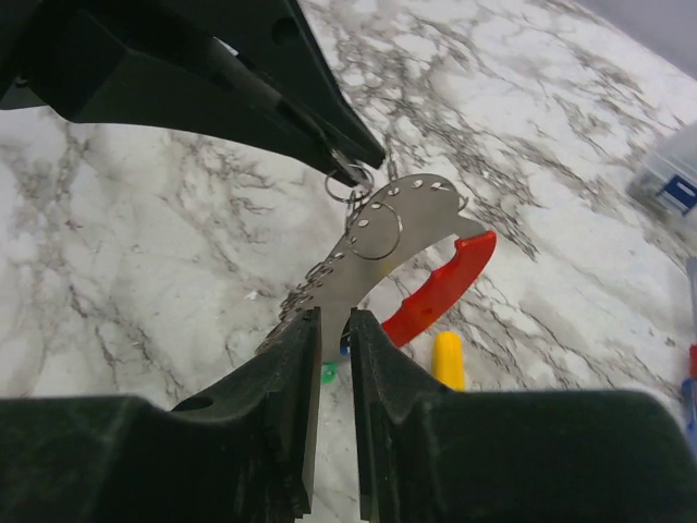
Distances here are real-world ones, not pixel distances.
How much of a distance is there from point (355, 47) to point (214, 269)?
0.312 meters

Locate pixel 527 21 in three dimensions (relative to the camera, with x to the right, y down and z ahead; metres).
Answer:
(0.218, -0.301, 0.523)

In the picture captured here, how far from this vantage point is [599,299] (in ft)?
1.015

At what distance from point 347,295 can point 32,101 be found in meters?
0.137

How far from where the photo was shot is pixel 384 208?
171 millimetres

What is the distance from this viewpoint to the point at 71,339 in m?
0.273

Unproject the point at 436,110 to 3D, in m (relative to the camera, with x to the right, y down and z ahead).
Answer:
(0.083, -0.151, 0.418)

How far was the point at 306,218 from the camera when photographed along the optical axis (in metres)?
0.336

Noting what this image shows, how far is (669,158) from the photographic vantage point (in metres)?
0.329

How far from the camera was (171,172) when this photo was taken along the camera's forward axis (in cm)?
35.6

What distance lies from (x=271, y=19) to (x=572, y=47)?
1.691 ft

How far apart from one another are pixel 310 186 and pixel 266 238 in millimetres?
62

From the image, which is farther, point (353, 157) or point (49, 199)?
point (49, 199)

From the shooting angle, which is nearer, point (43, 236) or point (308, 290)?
point (308, 290)

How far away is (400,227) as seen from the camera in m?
0.177

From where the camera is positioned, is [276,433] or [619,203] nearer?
[276,433]

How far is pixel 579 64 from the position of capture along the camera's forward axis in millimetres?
475

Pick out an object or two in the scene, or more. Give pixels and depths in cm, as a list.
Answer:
- yellow-handled screwdriver (447, 361): 26.3 cm
